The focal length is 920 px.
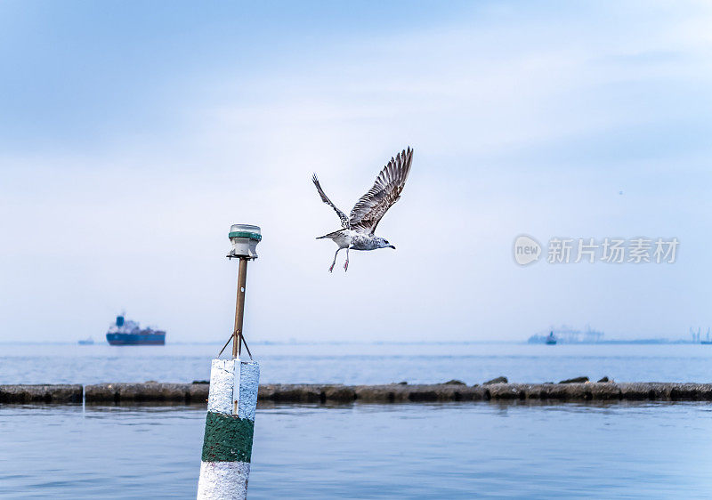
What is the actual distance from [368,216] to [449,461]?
11.2 meters

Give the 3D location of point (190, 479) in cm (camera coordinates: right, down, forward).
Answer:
(-344, 477, 1909)

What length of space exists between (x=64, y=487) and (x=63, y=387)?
20272mm

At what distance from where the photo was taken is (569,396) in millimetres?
38875

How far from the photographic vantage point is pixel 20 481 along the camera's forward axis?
60.8ft

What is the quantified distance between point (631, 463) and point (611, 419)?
937cm

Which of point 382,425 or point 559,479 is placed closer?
point 559,479

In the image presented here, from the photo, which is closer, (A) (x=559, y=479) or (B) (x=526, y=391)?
(A) (x=559, y=479)

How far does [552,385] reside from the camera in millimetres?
39094

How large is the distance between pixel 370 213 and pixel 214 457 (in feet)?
12.9

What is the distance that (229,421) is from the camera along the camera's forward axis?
32.9ft

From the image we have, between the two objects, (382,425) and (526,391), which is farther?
(526,391)

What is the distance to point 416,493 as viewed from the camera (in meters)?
17.5

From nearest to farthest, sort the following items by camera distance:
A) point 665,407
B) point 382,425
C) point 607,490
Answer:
point 607,490 → point 382,425 → point 665,407

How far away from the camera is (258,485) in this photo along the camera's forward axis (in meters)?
18.5

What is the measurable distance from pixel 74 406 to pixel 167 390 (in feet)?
12.9

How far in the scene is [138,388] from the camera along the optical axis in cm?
3834

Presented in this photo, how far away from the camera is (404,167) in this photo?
13602 mm

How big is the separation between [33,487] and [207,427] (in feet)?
31.0

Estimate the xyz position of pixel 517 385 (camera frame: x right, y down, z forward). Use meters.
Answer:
(6.84, 5.75, 39.03)

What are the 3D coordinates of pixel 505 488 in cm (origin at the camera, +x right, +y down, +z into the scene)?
(295, 471, 1814)

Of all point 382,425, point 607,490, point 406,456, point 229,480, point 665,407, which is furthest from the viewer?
point 665,407

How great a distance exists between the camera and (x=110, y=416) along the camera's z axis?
31.7m
